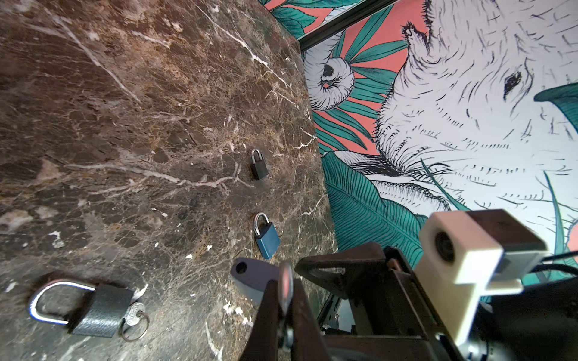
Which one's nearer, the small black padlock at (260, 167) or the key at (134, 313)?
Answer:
It's the key.
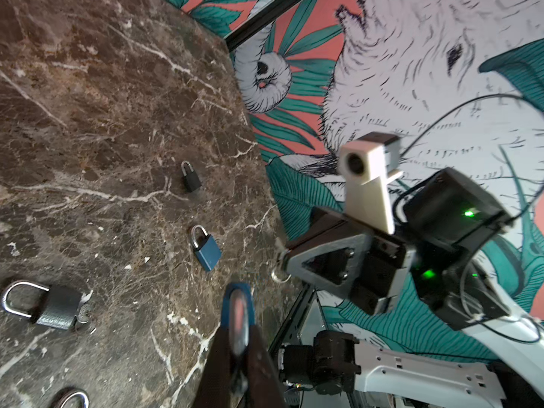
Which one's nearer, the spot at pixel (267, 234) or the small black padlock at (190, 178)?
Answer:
It's the small black padlock at (190, 178).
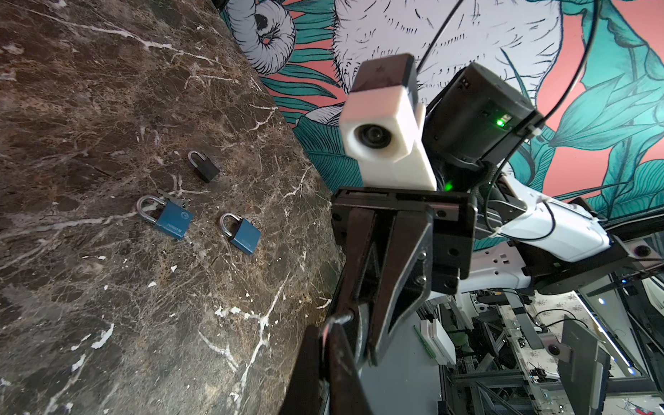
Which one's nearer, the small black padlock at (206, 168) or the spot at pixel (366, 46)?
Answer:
It's the small black padlock at (206, 168).
